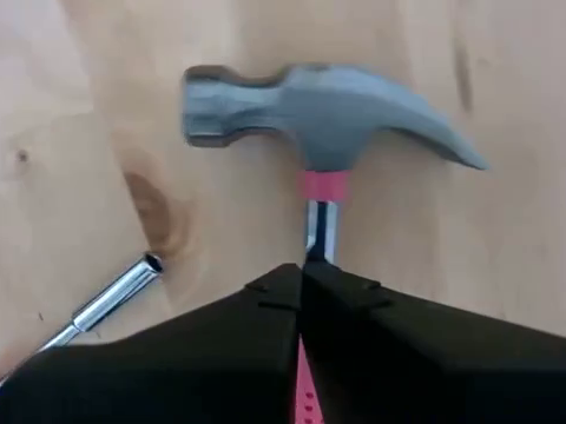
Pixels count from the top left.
(1) What is the depth value of point (x=324, y=136)? Use a full sentence.
Solution: From where the picture was taken, point (x=324, y=136) is about 96 mm away.
(2) Looking at this photo, what's the depth of point (x=560, y=74)? Use a full sentence.
Solution: The camera sees point (x=560, y=74) at a depth of 104 mm.
(3) Can you tell how far point (x=544, y=282) is from the camera? Use a full sentence.
Solution: The range from the camera to point (x=544, y=282) is 120 mm.
